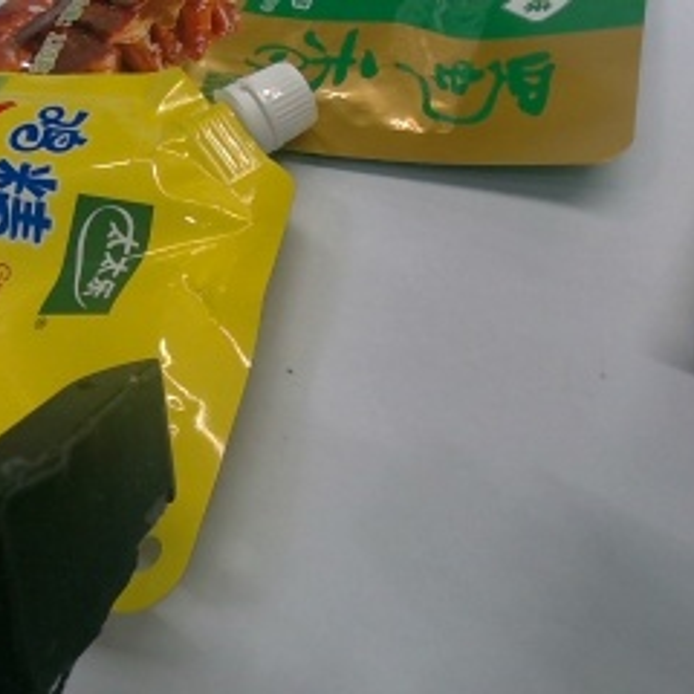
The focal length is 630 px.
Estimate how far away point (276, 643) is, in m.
0.123
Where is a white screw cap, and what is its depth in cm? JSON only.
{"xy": [270, 102], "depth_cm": 17.5}
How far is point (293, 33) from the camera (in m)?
0.209
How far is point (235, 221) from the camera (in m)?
0.160
